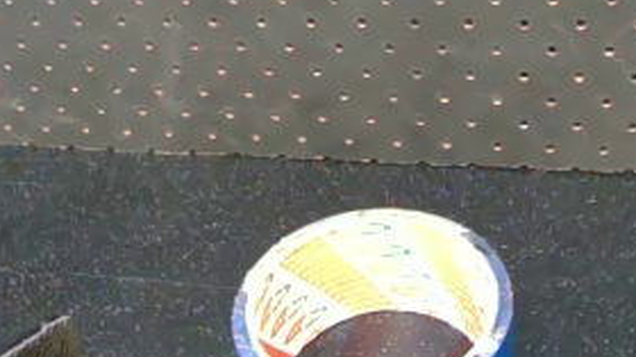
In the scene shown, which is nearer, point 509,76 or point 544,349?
point 544,349

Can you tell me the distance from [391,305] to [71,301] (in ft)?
0.470

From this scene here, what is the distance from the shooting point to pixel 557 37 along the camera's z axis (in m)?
0.326

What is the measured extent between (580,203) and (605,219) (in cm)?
1.6

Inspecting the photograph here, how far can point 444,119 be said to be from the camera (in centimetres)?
36.6

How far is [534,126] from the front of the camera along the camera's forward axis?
0.353m

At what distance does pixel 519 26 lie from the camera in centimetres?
32.9

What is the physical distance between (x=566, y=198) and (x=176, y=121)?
21.1cm

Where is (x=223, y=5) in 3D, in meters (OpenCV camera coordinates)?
(-0.046, -0.086, 0.370)

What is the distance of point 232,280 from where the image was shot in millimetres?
340

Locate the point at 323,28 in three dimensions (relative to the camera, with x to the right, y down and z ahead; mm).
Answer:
(3, -73, 360)

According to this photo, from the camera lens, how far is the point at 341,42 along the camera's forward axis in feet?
1.184

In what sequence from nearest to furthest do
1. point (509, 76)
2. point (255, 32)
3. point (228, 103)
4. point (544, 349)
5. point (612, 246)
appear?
point (544, 349) → point (612, 246) → point (509, 76) → point (255, 32) → point (228, 103)

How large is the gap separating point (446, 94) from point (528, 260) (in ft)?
0.297

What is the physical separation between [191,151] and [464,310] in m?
0.202

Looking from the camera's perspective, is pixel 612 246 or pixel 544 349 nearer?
pixel 544 349

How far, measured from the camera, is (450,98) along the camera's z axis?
35.9 centimetres

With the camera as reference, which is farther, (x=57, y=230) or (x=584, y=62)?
(x=57, y=230)

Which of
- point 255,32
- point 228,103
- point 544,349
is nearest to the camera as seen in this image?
point 544,349

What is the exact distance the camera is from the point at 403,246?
0.913ft

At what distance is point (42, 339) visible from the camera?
0.097 metres

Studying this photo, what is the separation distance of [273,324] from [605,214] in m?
0.165

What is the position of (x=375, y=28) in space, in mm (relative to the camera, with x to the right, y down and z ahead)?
(28, -72, 352)
